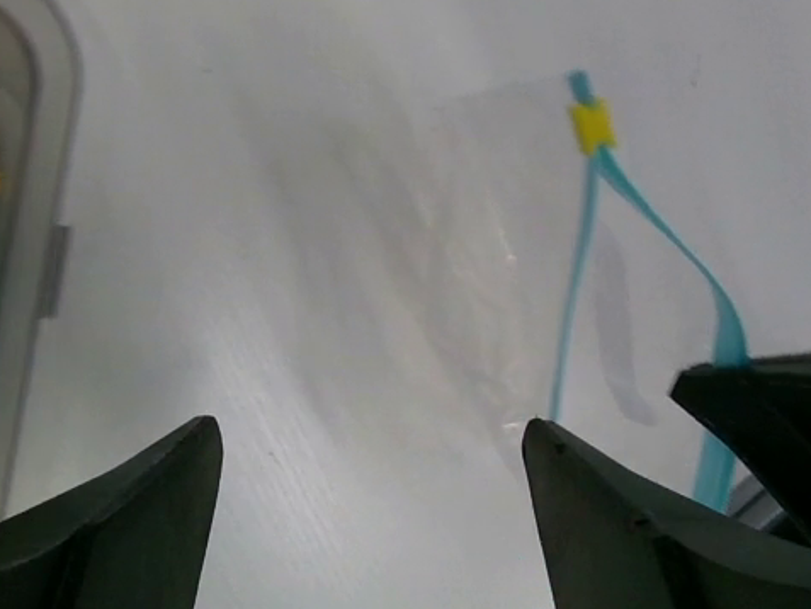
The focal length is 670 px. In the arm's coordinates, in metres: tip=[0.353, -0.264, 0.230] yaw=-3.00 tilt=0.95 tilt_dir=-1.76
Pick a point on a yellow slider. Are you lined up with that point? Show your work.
Yellow slider: at (590, 125)
Spot straight below the gripper: (208, 387)
Gap right in the picture ~ 0.245 m
Gap up in the picture ~ 0.174 m
Picture right, in the arm's axes = (cos(yaw), sin(yaw)) = (cos(-3.00), sin(-3.00)) = (-0.990, -0.141)
Picture up, in the arm's axes = (-sin(yaw), cos(yaw)) = (0.141, -0.990)
Move = gap right * picture right + gap up * picture up = 0.245 * (-0.990, -0.141) + 0.174 * (0.141, -0.990) = (-0.218, -0.207) m
Goal = tip + move = (0.353, -0.264) + (-0.218, -0.207) = (0.135, -0.471) m
Distance to move = sqrt((-0.218)**2 + (-0.207)**2) = 0.301 m
Lined up (within 0.02 m)? 0.301 >= 0.02, so no
